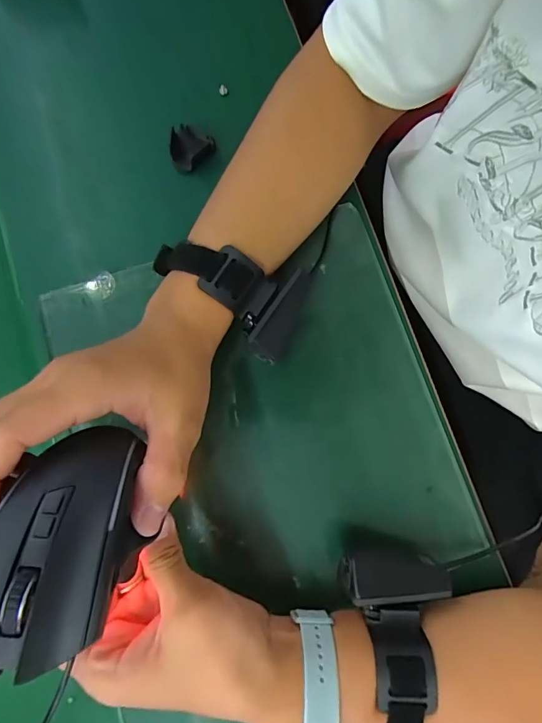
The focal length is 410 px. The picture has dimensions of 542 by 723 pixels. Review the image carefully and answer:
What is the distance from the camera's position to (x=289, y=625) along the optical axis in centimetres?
27.5

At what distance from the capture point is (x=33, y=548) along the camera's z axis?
0.167 m

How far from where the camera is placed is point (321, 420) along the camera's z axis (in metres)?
0.361

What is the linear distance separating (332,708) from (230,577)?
0.106 meters

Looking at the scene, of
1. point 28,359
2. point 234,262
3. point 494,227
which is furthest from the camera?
point 28,359

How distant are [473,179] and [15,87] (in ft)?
1.359

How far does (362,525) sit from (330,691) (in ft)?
0.395

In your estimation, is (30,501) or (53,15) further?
(53,15)

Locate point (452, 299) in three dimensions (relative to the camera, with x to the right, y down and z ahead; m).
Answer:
(0.164, -0.057, 0.369)

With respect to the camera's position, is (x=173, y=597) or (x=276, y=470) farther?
(x=276, y=470)

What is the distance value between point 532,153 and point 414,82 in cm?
8.8

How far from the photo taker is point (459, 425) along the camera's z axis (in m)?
0.485

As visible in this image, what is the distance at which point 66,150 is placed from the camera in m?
0.406

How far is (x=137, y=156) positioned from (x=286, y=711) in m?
0.482

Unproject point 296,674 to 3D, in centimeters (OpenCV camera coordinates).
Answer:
(1.5, 17.8, 24.6)

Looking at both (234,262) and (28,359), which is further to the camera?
(28,359)

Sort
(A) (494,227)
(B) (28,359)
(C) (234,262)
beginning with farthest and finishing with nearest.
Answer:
(B) (28,359) → (A) (494,227) → (C) (234,262)

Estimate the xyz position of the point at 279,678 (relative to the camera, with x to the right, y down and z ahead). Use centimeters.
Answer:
(0.5, 17.5, 23.9)

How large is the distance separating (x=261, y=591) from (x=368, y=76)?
14.63 inches

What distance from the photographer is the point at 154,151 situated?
1.473ft

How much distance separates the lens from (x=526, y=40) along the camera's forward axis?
0.200 m

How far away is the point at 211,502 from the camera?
13.01 inches

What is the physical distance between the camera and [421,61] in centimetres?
24.6
